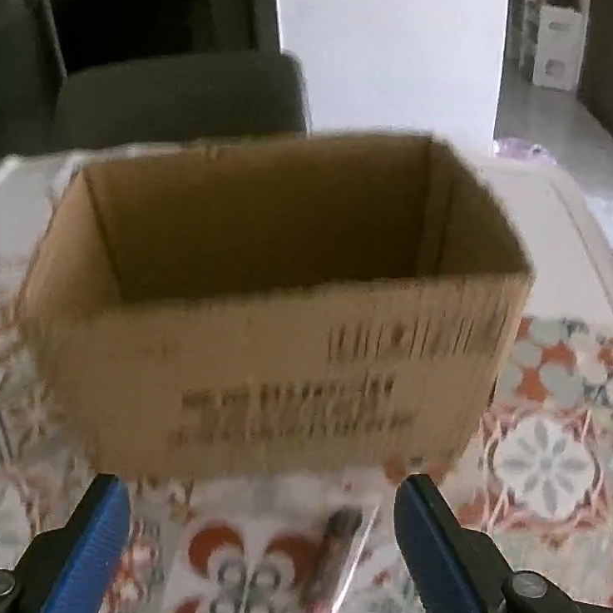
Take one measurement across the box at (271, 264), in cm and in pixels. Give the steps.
Actual span ≈ 19.6 cm
Opposite edges: (263, 142), (287, 468)
Span in pixels = √((287 − 263)² + (468 − 142)²) = 327 px
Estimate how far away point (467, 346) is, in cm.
22.1
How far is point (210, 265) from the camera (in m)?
0.359
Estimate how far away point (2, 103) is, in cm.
150.7
